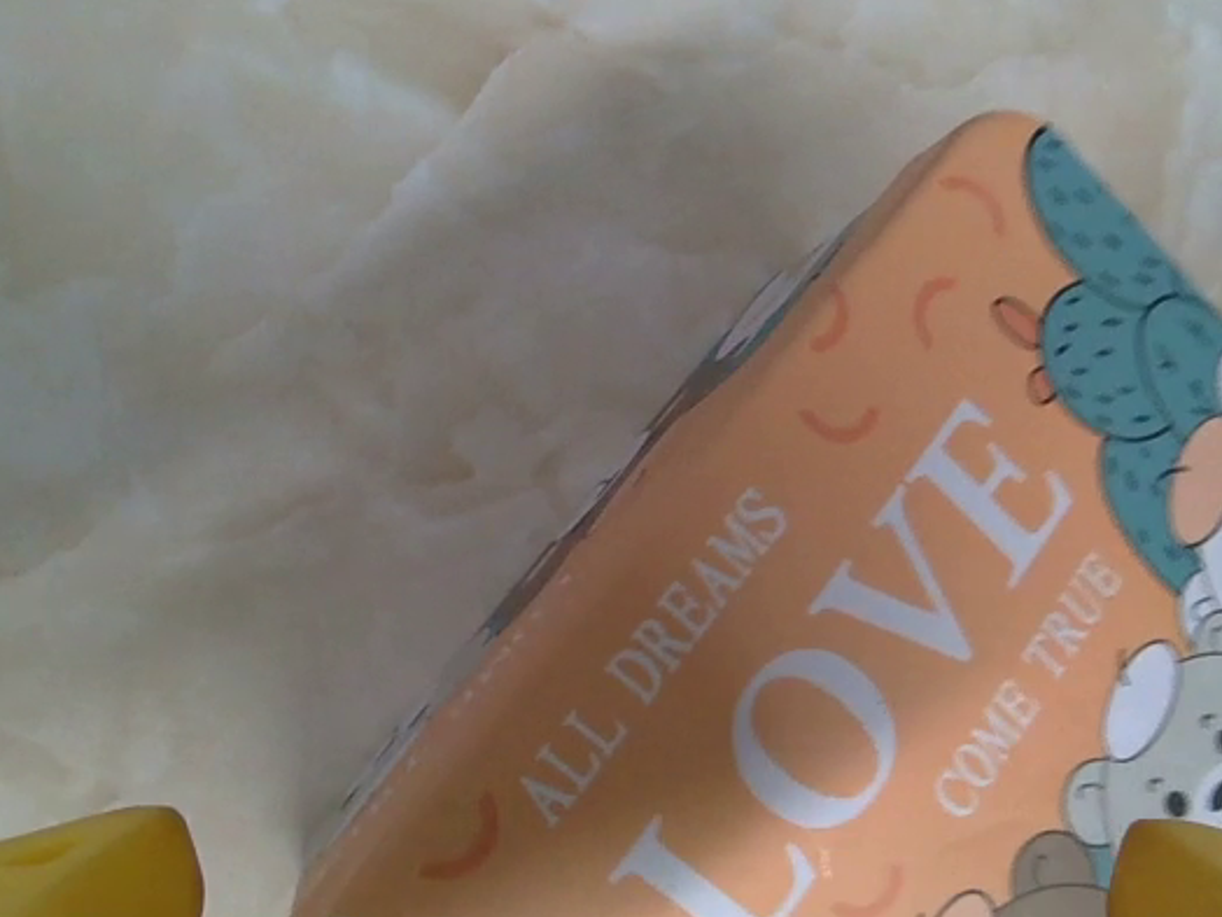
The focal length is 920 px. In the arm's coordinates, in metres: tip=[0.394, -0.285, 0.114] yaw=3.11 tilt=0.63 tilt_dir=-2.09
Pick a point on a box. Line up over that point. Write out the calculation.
Box: at (985, 568)
Where the gripper would land: (596, 816)
Gap right in the picture ~ 0.058 m
Gap up in the picture ~ 0.032 m
Picture right, in the arm's axes = (cos(yaw), sin(yaw)) = (cos(3.11), sin(3.11)) = (-1.000, 0.032)
Picture up, in the arm's axes = (-sin(yaw), cos(yaw)) = (-0.032, -1.000)
Move = gap right * picture right + gap up * picture up = 0.058 * (-1.000, 0.032) + 0.032 * (-0.032, -1.000) = (-0.059, -0.030) m
New position = tip + move = (0.394, -0.285) + (-0.059, -0.030) = (0.335, -0.315) m
Length of the move = sqrt((-0.059)**2 + (-0.030)**2) = 0.066 m
Already lined up (within 0.02 m)? 0.066 >= 0.02, so no
